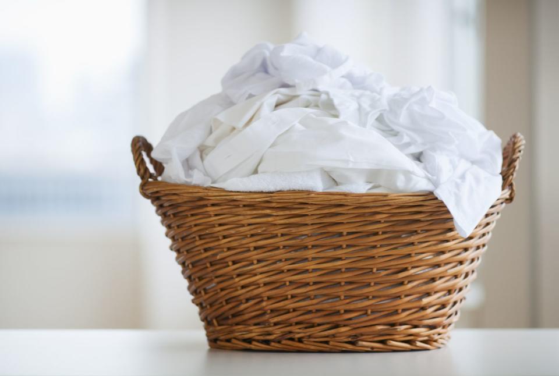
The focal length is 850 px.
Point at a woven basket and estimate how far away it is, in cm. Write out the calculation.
Position in the image: (321, 261)
Endpoints: (172, 249), (475, 273)
Span in the image = sqrt((475 - 172)^2 + (273 - 249)^2) = 304 px
Actual span ≈ 44.8 cm
Depth = focal length * actual span / span in the image = 850 * 44.8 / 304 = 125.3 cm
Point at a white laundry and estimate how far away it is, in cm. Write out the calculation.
Position in the image: (332, 133)
Endpoints: (178, 116), (501, 159)
Span in the image = sqrt((501 - 178)^2 + (159 - 116)^2) = 326 px
Actual span ≈ 50.4 cm
Depth = focal length * actual span / span in the image = 850 * 50.4 / 326 = 131.4 cm
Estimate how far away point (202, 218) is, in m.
1.273
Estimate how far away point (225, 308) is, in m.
1.307
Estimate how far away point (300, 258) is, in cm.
123.9
